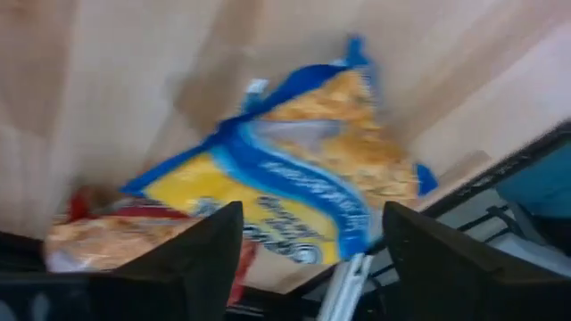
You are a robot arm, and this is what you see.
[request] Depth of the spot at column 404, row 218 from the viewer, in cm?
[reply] The depth is 9.0 cm.
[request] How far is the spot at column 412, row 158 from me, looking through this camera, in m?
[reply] About 0.179 m.
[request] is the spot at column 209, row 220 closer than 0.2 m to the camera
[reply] Yes.
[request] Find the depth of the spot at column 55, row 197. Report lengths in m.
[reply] Somewhere near 0.182 m.
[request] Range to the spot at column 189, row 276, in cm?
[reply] That's 6.2 cm.
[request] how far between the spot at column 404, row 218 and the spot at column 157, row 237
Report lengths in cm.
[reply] About 14.5 cm apart.
